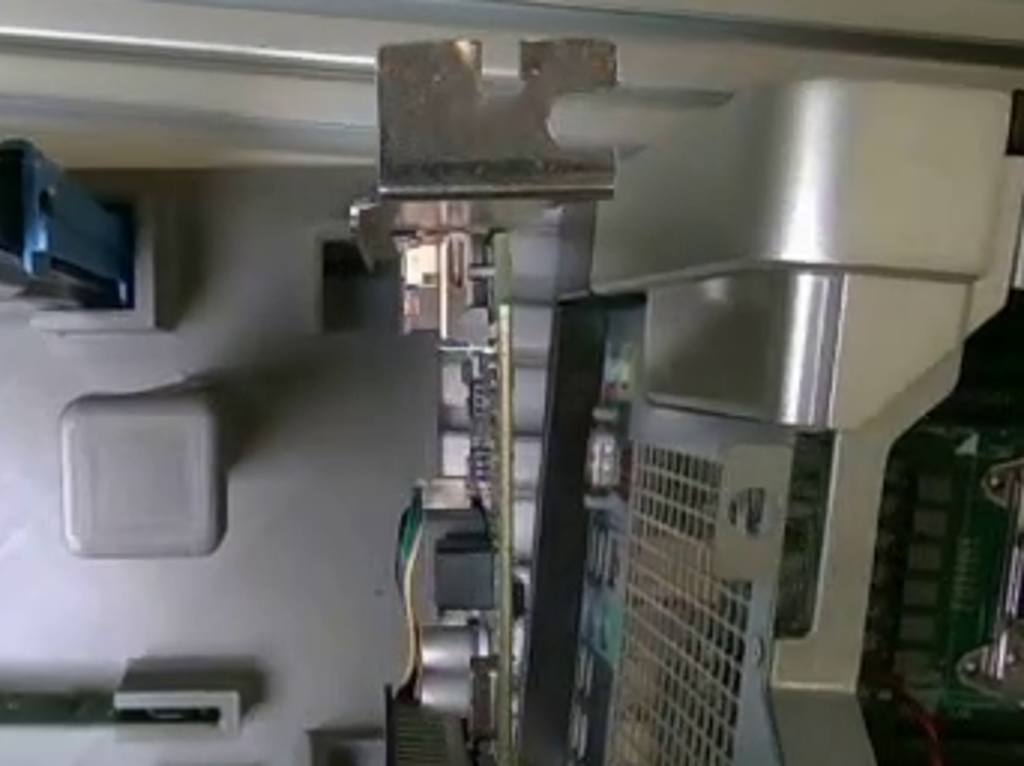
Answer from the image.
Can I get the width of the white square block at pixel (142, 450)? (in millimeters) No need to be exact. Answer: 28 millimeters
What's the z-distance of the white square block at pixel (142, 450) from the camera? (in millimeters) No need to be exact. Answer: Roughly 210 millimeters.
